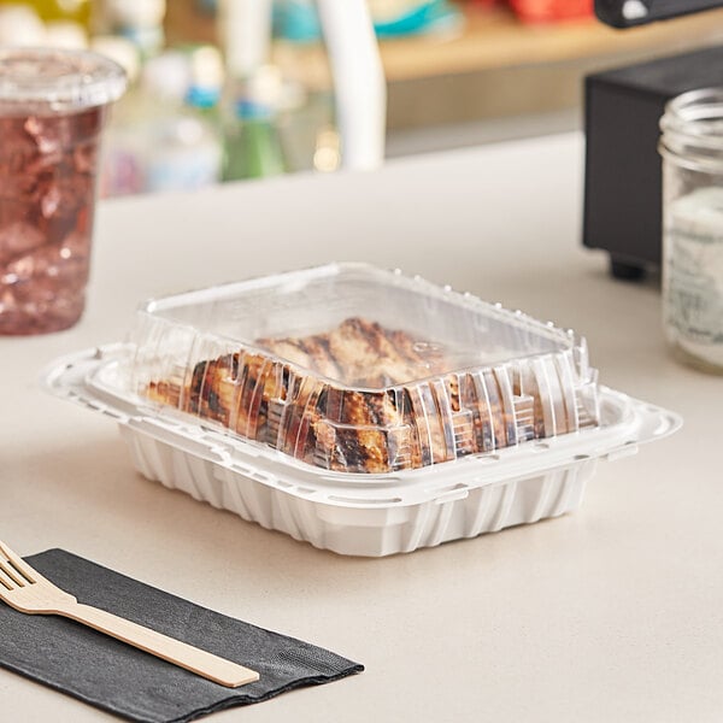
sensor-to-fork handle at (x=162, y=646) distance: 1.18 m
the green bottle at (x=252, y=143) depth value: 2.69 m
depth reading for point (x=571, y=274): 1.75 m
